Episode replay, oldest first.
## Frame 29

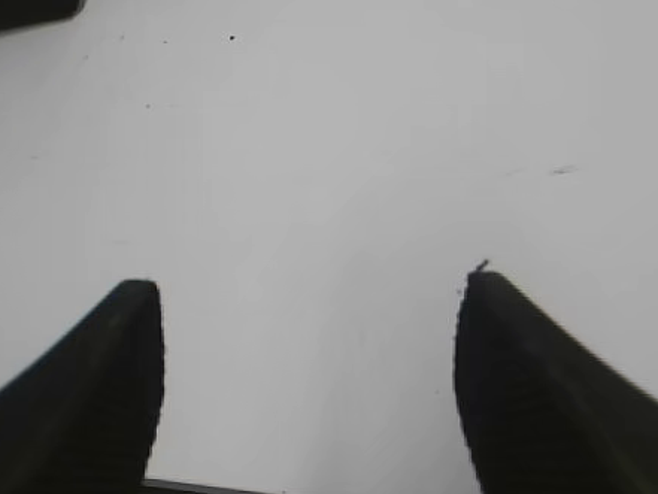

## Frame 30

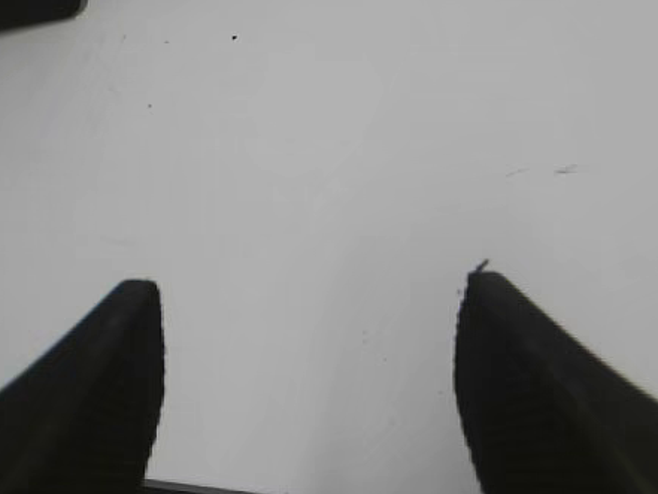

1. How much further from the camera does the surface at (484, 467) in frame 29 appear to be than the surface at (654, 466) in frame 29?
My estimate is 1.6 inches.
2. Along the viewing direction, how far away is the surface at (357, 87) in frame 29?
The surface at (357, 87) in frame 29 sits about 17.8 inches away.
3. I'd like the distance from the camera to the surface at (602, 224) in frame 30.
15.8 inches or so.
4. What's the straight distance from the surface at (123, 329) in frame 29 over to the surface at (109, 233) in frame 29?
Best guess: 12.8 inches.
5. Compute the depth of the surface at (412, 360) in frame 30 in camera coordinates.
It's roughly 14.5 inches from the lens.
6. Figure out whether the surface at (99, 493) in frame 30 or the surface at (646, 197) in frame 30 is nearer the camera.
Pretty sure it's the surface at (99, 493) in frame 30.
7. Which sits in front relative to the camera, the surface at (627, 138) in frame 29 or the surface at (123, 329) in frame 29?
The surface at (123, 329) in frame 29 is closer.
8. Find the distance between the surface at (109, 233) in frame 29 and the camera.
16.1 inches.
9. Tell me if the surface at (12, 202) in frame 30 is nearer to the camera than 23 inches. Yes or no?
yes
